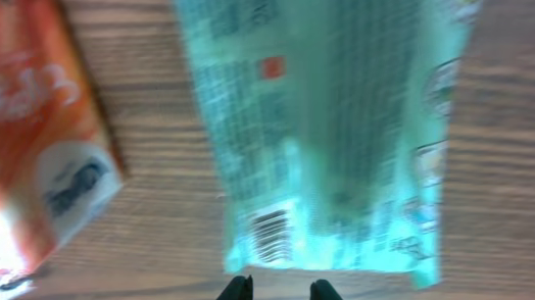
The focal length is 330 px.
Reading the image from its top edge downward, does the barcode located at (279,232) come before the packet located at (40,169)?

no

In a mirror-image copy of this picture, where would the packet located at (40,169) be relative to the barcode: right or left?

right

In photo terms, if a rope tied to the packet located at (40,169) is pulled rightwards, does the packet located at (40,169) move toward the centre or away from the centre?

toward the centre

